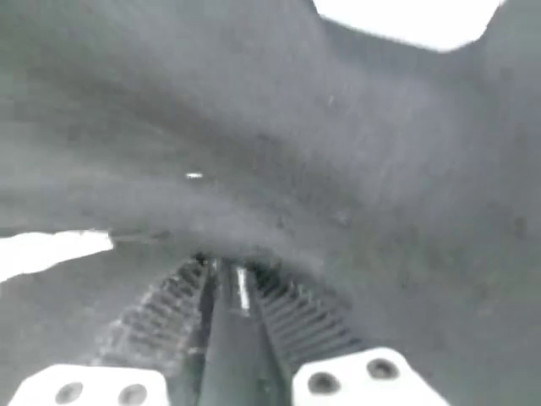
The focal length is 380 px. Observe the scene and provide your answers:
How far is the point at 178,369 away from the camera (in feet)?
0.253

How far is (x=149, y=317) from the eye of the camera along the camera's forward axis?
0.295 feet

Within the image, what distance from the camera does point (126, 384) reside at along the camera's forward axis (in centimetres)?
7.0

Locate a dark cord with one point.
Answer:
[224, 339]

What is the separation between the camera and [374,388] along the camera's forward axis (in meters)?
0.070

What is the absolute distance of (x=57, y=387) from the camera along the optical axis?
0.069 metres

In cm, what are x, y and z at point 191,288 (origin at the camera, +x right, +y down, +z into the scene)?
(-1.9, 2.4, 10.1)

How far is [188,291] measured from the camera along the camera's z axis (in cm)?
10.0

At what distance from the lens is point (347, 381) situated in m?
0.071

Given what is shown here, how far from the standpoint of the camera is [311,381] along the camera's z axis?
0.072 metres

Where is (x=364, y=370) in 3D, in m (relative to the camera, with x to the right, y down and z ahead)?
(0.019, 0.033, 0.074)
